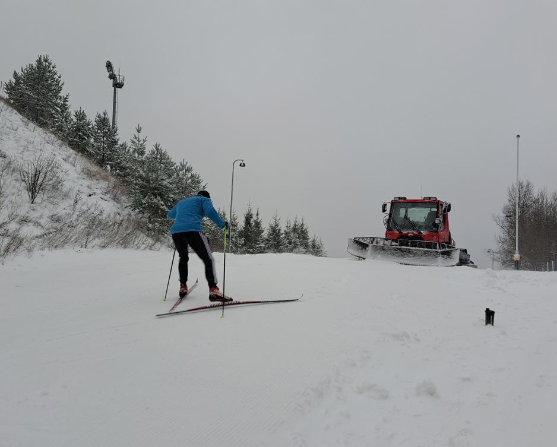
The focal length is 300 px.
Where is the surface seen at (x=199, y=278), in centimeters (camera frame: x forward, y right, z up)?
(726, -193, -134)

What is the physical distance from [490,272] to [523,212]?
107 feet

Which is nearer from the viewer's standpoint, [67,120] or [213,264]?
[213,264]

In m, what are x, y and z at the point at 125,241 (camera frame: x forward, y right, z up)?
(11.58, -6.00, -0.72)

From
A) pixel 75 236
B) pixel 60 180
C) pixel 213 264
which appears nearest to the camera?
pixel 213 264

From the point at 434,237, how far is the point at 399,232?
1439 mm

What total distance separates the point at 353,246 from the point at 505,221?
3201 centimetres

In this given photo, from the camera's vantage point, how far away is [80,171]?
15.1m

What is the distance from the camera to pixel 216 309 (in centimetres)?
454

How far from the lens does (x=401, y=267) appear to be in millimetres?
9961

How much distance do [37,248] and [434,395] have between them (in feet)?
32.2

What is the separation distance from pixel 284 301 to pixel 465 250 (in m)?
14.1

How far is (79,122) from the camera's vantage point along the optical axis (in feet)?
67.8

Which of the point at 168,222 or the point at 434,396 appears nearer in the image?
the point at 434,396

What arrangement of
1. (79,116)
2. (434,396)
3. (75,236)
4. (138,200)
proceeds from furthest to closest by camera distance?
(79,116), (138,200), (75,236), (434,396)

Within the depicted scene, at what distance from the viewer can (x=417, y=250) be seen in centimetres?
1130

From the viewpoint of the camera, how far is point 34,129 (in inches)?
630

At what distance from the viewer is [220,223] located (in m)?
4.95

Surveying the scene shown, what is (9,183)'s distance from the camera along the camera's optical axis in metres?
10.2

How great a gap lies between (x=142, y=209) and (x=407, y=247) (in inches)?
536

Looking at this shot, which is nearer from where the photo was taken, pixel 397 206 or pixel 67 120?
pixel 397 206

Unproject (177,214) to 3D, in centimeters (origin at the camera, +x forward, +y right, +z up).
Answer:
(518, -177, 17)

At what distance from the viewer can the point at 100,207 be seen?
13430mm
